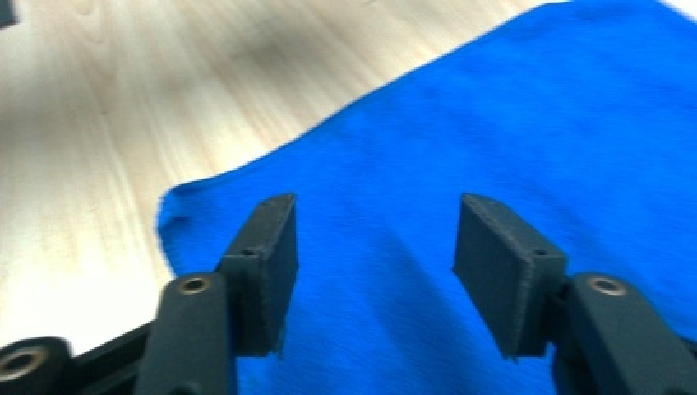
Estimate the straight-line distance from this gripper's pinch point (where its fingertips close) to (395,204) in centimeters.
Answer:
4.4

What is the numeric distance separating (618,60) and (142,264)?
261 mm

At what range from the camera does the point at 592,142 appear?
163 mm

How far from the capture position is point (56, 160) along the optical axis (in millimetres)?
189

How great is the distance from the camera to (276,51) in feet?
0.720

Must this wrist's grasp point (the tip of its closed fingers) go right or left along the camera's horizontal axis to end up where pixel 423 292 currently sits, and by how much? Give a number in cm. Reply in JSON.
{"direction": "right", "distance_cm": 2.0}

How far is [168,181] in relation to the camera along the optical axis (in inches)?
6.94

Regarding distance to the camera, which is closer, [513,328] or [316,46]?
[513,328]

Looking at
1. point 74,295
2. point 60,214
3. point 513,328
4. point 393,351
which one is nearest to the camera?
point 513,328

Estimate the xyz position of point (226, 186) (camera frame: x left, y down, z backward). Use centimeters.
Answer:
(5.7, -0.5, -16.7)

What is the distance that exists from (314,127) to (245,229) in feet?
0.361

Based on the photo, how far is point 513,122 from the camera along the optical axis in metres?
0.172

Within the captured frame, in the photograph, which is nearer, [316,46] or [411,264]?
[411,264]

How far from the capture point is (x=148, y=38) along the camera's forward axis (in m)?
0.236

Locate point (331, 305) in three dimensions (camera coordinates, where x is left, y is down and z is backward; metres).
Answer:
(0.006, 0.041, -0.136)

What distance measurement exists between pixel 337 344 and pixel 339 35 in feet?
0.593

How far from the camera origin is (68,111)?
20.7 centimetres

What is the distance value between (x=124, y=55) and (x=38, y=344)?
229 mm

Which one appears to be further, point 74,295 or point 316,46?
point 316,46

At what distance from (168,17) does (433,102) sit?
19.5cm

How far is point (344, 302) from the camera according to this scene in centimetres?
13.6

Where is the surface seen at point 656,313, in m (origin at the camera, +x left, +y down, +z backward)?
(-0.050, 0.019, -0.057)

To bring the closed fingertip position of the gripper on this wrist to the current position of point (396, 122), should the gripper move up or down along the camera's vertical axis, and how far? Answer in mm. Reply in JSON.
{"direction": "up", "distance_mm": 44}

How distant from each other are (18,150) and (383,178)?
199 mm

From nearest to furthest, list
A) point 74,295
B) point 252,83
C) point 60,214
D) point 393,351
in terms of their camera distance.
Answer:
point 393,351
point 74,295
point 60,214
point 252,83

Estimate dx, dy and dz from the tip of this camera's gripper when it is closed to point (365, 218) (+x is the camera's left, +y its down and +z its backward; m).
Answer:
(0.001, 0.002, -0.041)

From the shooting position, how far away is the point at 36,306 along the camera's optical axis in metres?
0.149
